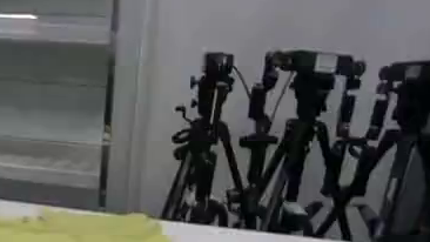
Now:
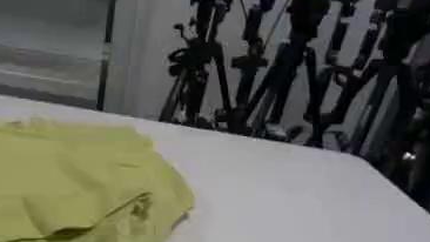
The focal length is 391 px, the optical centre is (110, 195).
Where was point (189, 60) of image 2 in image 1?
[194, 142]
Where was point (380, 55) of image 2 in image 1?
[395, 125]
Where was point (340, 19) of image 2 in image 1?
[346, 92]
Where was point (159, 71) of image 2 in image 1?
[163, 152]
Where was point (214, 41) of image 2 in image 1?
[219, 122]
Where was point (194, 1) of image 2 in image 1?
[194, 84]
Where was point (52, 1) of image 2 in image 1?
[51, 91]
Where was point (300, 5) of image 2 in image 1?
[303, 81]
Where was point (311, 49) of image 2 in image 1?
[322, 124]
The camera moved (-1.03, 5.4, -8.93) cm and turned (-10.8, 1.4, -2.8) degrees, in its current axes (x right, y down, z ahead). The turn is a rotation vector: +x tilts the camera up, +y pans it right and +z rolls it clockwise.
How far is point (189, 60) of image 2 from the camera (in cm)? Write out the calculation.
In image 1: (194, 142)
Lens distortion: small
Without the rotation = (194, 142) rotated by (10.8, -1.4, 2.8) degrees = (192, 69)
Shift in y = 69 - 60 = 9 px, too small to triangulate
Depth by eye ≈ 106.8 cm
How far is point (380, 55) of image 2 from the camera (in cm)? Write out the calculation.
In image 1: (395, 125)
Lens distortion: too large to triangulate
Depth by eye ≈ 119.1 cm
